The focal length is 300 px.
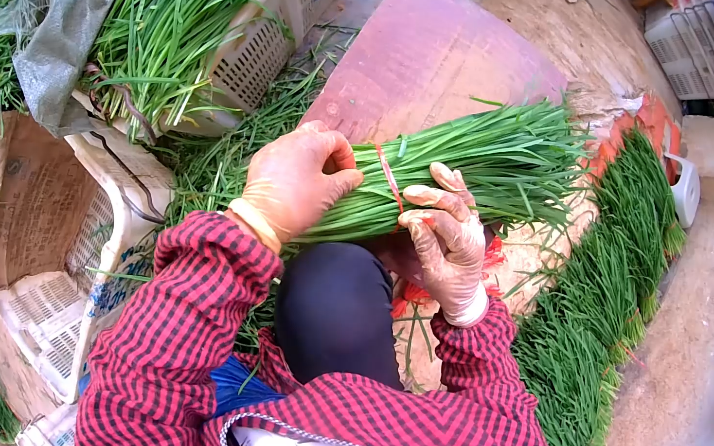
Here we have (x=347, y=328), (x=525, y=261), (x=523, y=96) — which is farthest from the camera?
(x=525, y=261)

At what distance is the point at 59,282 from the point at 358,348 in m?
1.091

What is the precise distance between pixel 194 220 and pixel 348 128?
25.6 cm

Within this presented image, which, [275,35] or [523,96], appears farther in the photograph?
[275,35]

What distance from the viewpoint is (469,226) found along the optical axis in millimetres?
286

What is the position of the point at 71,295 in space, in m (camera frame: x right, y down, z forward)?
(-0.978, 0.243, 0.652)

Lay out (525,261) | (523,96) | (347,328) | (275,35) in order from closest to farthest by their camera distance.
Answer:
(347,328) → (523,96) → (275,35) → (525,261)

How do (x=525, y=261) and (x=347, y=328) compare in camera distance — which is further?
(x=525, y=261)

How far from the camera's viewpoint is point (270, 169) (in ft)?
0.804

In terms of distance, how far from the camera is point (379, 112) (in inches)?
15.36

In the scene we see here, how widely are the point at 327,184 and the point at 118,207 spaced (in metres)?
0.338

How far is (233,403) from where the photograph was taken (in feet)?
1.012

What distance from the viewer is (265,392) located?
12.89 inches

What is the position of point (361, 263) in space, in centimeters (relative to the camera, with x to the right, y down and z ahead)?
(0.5, 4.0, 29.5)

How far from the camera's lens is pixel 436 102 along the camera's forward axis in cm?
39.0

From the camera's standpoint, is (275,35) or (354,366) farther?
(275,35)

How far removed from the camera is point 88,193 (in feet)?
2.152

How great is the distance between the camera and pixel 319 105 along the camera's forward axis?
38.8cm

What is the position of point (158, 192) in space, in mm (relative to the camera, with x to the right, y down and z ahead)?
(-387, -64, 492)

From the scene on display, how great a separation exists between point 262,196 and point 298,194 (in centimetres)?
2.9

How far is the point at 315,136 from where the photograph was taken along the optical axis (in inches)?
9.94

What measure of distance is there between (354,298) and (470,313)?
136 mm

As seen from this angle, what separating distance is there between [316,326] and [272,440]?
0.114m
